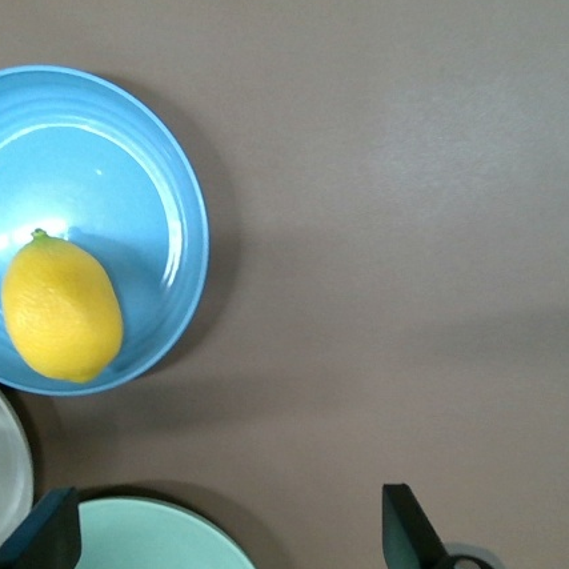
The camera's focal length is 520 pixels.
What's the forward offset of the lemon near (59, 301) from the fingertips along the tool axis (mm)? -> 121
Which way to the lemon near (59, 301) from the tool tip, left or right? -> left
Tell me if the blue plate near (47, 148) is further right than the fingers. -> no
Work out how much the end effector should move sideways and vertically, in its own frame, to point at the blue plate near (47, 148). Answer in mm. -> left: 123, then up: 138
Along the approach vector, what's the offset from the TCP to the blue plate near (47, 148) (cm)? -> 17.3
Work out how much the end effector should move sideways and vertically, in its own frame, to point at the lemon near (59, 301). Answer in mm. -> left: 99, then up: 48
